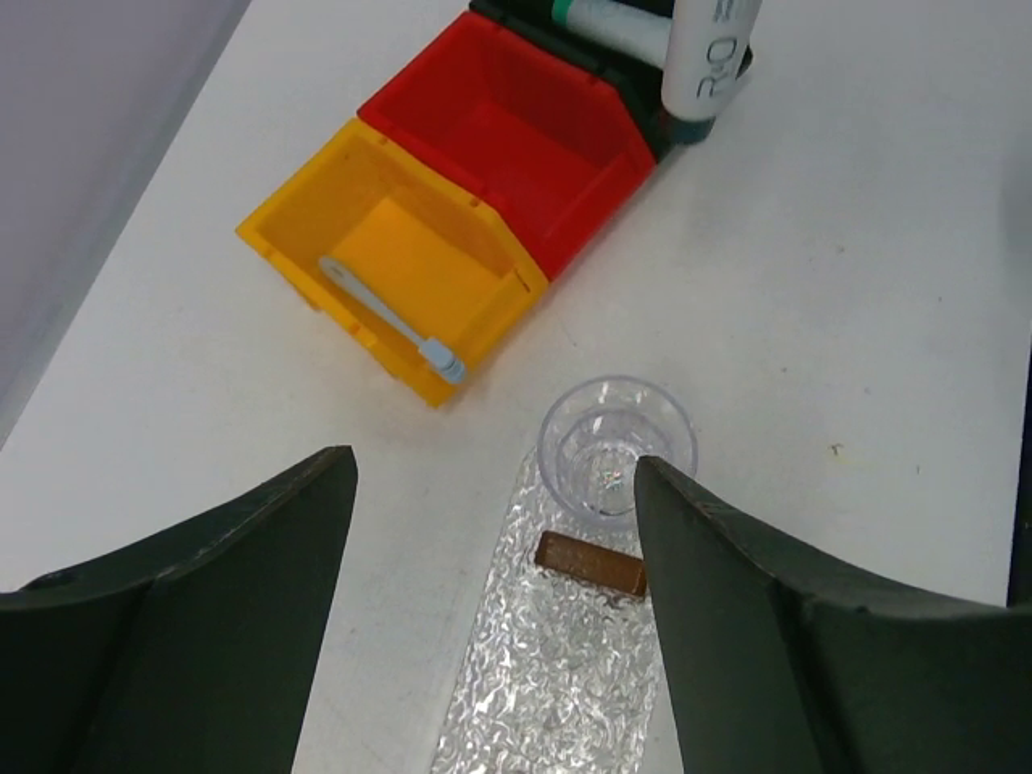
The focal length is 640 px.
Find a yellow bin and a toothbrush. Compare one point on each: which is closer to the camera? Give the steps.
Yellow bin: pixel (439, 257), depth ≈ 49.1 cm
Toothbrush: pixel (436, 353), depth ≈ 39.3 cm
Compare the depths: 39.3 < 49.1
Closer to the camera: toothbrush
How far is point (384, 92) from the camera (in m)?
0.452
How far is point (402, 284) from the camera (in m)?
0.488
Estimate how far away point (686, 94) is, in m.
0.288
